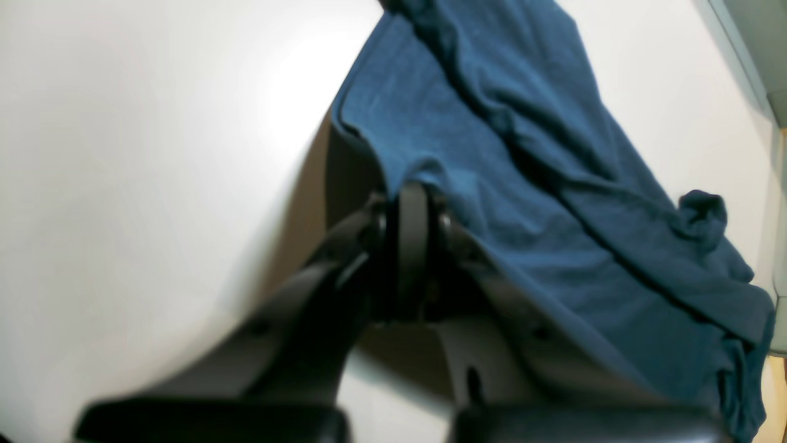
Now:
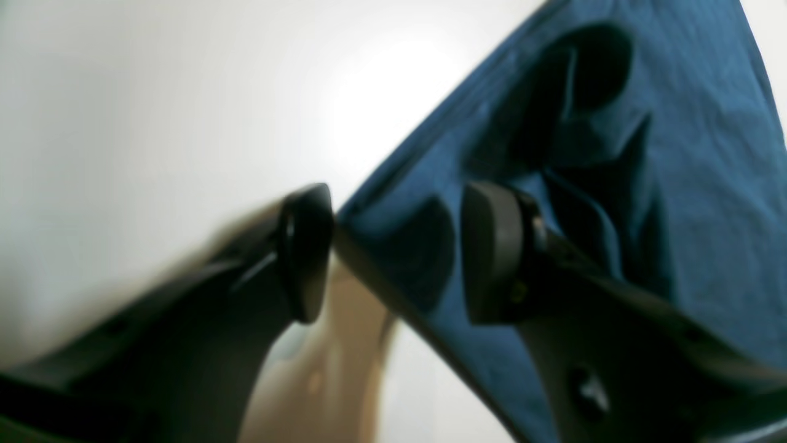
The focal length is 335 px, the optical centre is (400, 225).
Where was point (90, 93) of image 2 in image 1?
out of view
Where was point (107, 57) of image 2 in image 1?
out of view
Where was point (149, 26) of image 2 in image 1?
out of view
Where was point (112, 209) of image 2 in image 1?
out of view
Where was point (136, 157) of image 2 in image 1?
out of view
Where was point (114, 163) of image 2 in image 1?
out of view
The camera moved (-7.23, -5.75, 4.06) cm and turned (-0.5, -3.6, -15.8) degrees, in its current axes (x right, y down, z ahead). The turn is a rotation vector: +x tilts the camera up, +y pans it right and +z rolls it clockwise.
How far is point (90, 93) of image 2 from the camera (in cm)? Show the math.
In image 1: out of view, so can't triangulate
Estimated depth ≈ 9.4 cm
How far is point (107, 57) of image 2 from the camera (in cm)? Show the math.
In image 1: out of view, so can't triangulate
Estimated depth ≈ 9.6 cm
